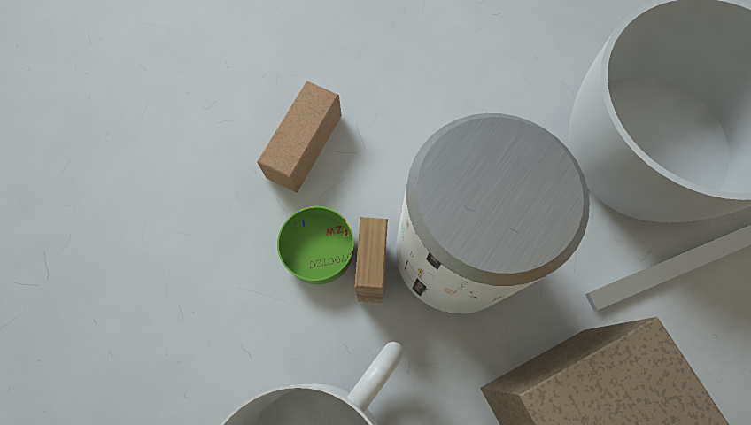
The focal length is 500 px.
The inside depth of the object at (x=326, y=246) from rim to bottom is 1.4 centimetres.
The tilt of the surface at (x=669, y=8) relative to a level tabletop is 90°.
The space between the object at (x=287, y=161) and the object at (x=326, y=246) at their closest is 1.7 centimetres.
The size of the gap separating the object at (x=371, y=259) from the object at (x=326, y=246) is 0.4 centimetres.
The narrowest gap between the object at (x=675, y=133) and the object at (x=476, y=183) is 4.8 centimetres.
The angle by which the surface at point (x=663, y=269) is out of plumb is 90°.
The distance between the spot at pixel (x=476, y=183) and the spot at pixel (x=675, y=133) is 20.0 centimetres.
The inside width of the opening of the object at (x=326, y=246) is 4.2 centimetres.
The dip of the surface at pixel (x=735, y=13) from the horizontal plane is 90°.
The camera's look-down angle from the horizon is 73°.
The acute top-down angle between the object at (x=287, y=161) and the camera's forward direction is 26°.
